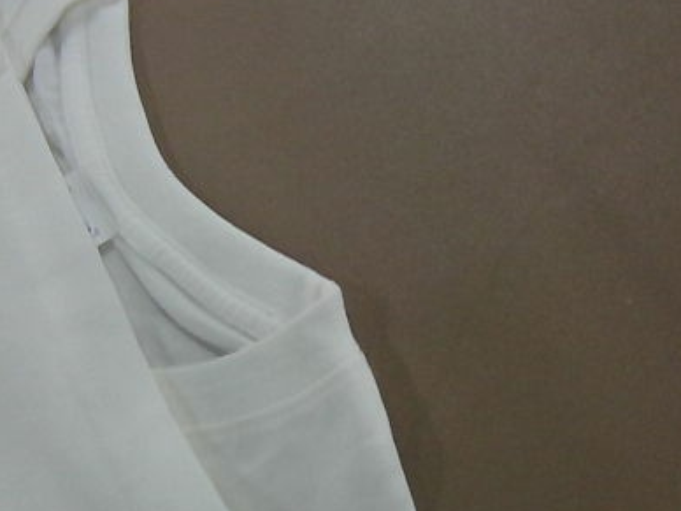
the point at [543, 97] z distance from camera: 10 in
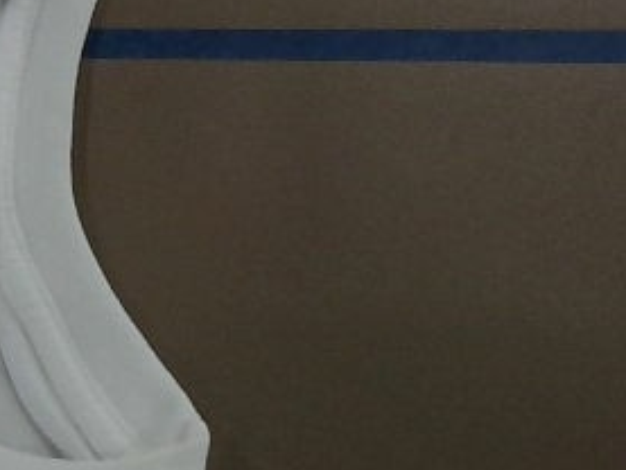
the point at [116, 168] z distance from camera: 12 in
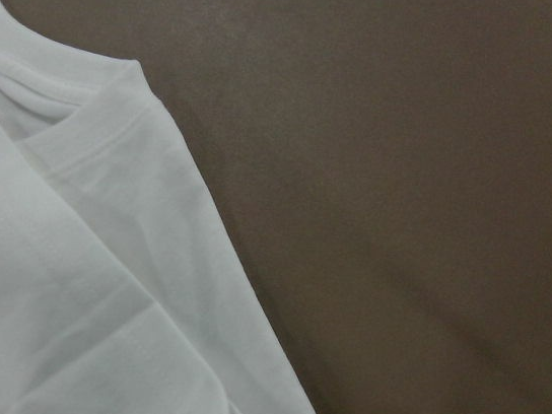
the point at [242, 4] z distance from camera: 9 in
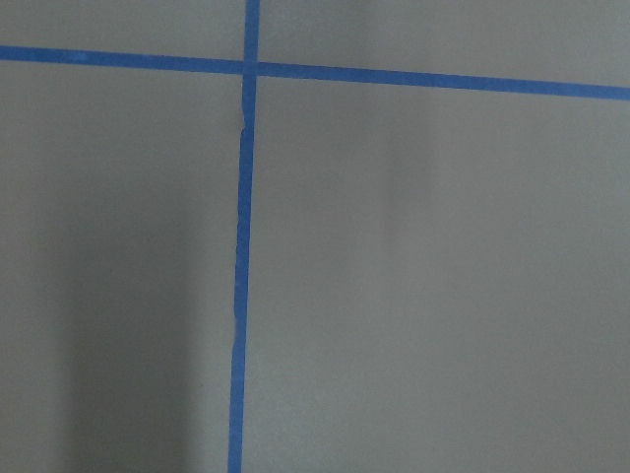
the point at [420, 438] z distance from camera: 14 in
